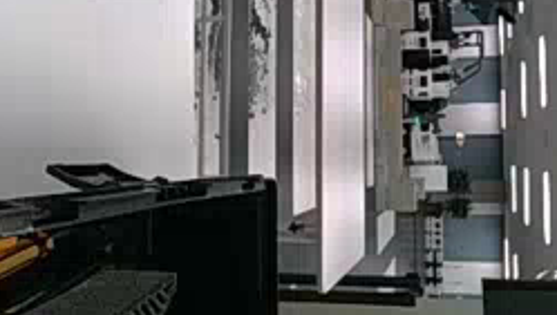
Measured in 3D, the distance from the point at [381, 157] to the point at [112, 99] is 632.4 cm.
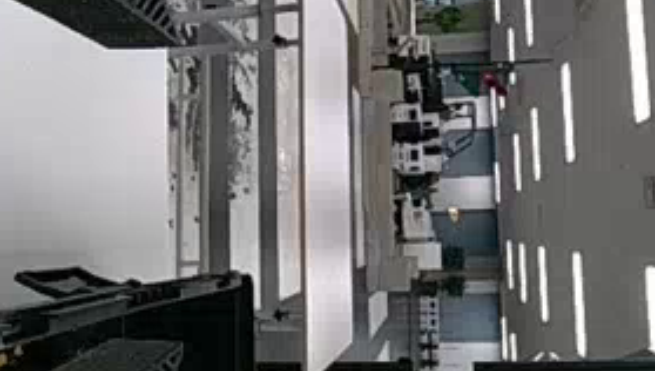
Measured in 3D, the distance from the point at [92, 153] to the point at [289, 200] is 304.1 cm.
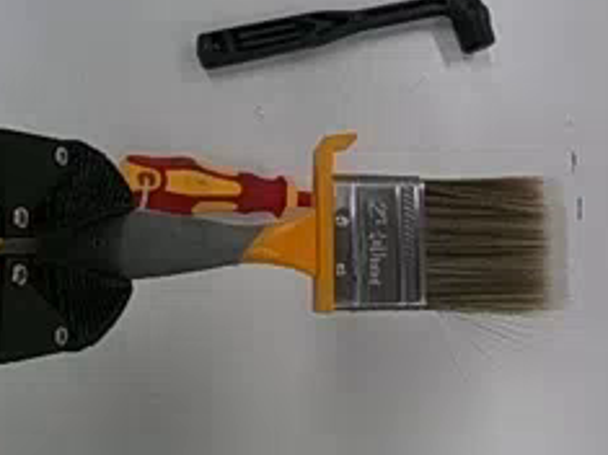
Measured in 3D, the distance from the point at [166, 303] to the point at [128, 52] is 14.5 cm.
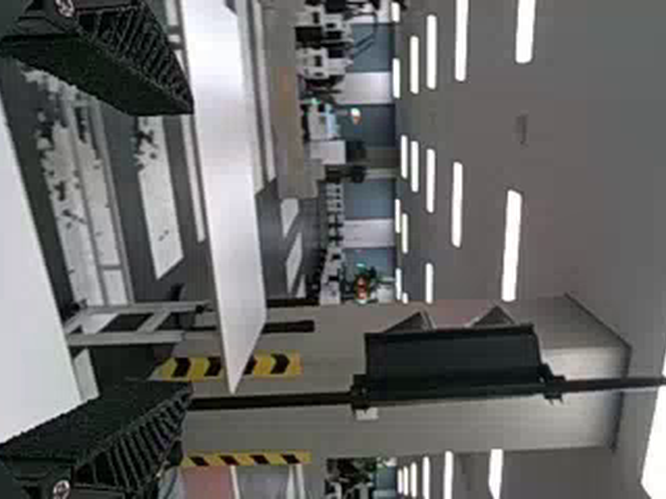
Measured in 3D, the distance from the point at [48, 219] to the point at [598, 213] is 296.8 cm.
